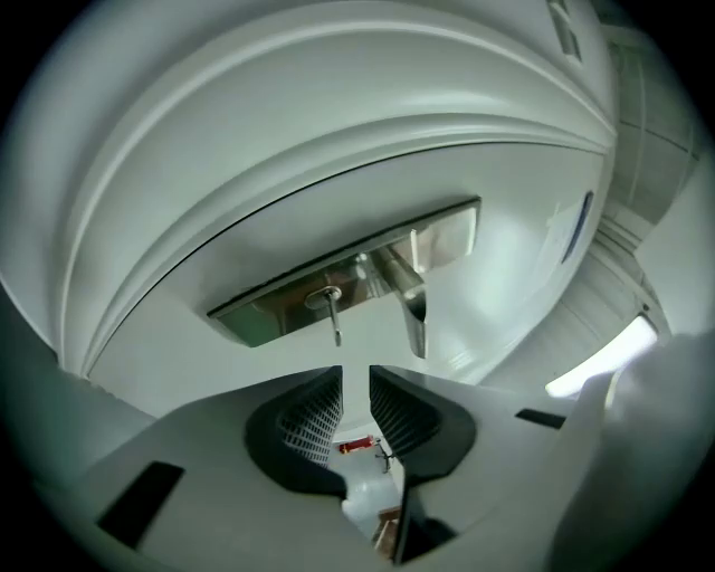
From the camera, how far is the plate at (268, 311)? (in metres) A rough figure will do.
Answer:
0.16m
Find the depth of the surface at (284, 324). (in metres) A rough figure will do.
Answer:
0.17m
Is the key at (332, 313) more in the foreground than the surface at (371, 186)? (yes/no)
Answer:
no
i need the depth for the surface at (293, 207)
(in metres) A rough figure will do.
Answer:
0.12m
